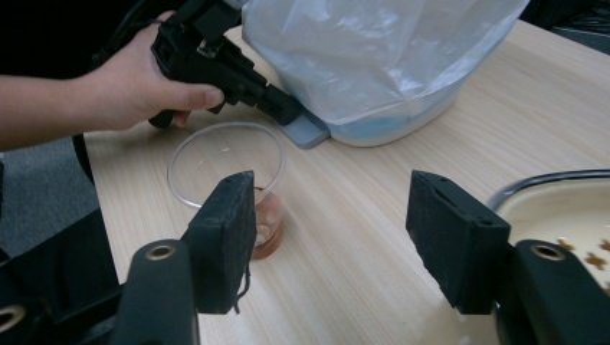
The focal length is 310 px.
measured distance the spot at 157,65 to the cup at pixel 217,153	10 centimetres.
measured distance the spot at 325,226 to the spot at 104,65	23 centimetres.
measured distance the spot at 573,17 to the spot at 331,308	212 centimetres.
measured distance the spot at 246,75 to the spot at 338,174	13 centimetres.
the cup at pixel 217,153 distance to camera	32 centimetres.
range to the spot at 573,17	159 centimetres.
